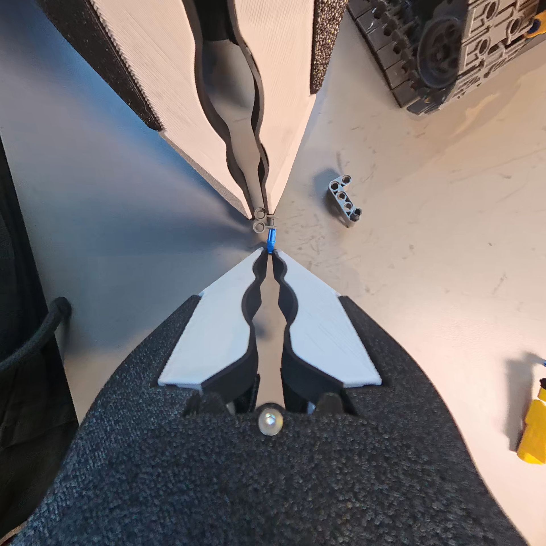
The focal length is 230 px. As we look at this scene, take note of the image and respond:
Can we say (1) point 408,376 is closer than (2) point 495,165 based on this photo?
Yes

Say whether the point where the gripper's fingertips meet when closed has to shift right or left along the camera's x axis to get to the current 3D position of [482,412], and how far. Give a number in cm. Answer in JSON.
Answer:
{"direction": "right", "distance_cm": 15.0}

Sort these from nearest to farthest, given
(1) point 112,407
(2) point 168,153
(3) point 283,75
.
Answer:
(1) point 112,407 < (3) point 283,75 < (2) point 168,153

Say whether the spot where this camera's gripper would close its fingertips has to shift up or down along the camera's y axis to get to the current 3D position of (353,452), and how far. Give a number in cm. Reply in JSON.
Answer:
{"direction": "down", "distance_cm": 5.1}

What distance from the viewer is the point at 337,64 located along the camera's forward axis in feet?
0.479

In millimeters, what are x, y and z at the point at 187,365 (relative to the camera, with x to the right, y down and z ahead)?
(-25, 27, 68)

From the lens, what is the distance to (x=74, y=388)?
0.161m

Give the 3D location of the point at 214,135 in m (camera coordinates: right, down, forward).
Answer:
(-0.024, -0.056, 0.094)

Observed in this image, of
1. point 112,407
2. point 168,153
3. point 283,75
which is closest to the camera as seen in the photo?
point 112,407

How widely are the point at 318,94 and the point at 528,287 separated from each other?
193 millimetres

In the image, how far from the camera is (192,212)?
0.501 ft

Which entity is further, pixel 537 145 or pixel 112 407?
pixel 537 145

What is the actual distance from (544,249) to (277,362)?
0.197 meters

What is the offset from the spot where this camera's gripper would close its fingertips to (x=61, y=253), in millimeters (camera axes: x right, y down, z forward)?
(-142, 1, 1)

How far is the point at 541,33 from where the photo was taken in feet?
0.374

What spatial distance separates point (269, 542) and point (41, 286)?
0.200 m

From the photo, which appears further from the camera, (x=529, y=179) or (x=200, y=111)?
(x=529, y=179)

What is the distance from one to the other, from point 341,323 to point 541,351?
0.186 metres

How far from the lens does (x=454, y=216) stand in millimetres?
154

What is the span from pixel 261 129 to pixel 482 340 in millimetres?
197

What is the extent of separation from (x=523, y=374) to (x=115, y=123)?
1.070 ft

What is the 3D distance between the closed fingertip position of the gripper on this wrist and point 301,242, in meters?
0.021

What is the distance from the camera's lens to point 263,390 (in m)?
0.163

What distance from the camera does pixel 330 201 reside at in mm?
153

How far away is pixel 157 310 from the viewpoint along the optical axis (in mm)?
158

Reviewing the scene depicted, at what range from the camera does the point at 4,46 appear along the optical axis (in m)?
0.143

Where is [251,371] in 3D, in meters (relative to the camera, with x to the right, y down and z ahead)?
(-0.007, 0.032, 0.074)
